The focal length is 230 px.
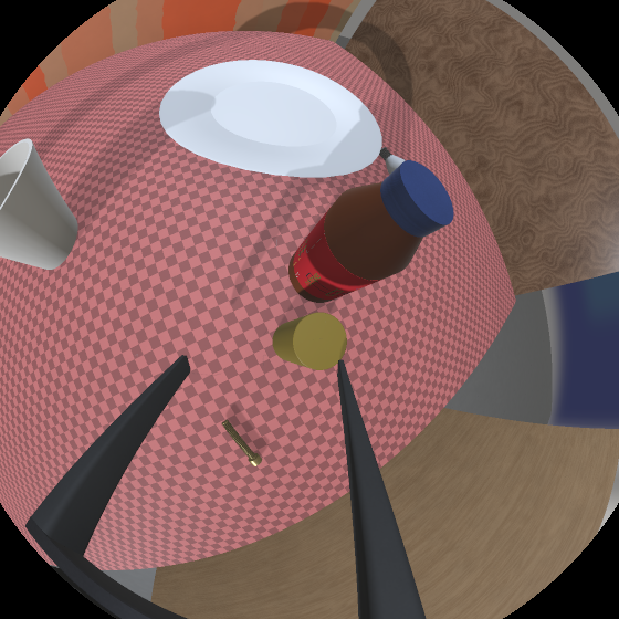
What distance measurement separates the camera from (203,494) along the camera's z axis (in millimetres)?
123

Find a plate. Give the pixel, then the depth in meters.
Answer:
[271,119], 0.186 meters

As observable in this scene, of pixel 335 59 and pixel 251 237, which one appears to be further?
pixel 335 59

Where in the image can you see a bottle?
(369,233)

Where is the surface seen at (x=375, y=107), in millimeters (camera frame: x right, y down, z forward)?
(111, -340, 264)

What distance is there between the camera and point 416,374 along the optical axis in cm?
20.3

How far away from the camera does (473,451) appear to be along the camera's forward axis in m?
0.402

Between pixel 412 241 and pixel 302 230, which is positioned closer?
pixel 412 241

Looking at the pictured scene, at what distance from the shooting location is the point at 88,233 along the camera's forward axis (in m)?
0.118

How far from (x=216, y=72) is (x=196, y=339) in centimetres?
33.5

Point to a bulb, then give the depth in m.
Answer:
(390,159), 0.215 m

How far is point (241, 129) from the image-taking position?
0.172 meters

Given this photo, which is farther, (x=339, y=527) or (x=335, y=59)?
(x=339, y=527)

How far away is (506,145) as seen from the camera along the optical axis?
24.1 centimetres

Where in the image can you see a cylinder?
(311,341)

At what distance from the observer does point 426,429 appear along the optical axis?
1.975ft

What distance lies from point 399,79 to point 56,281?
74.8cm

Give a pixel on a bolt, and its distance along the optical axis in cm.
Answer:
[244,447], 13.6 cm

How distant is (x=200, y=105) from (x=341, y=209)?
0.232 meters

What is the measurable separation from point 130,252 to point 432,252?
0.302 meters

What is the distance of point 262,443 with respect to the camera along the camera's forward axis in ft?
0.482

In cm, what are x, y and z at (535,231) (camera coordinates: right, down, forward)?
(45.9, -15.8, 27.7)
